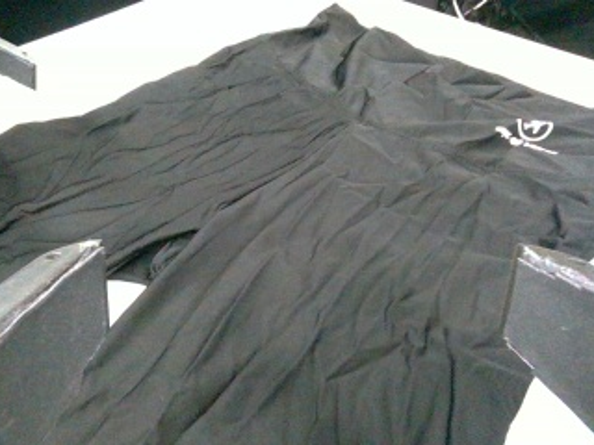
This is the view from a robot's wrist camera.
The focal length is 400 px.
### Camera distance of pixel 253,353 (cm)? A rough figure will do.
Around 20 cm.

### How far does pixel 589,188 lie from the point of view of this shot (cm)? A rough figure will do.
About 25 cm from the camera.

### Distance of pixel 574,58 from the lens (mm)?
423 mm or so.

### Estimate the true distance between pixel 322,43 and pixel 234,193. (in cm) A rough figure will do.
Around 22 cm.

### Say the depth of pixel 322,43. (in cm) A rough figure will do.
I'd say 41 cm.

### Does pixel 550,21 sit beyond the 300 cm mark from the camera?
no

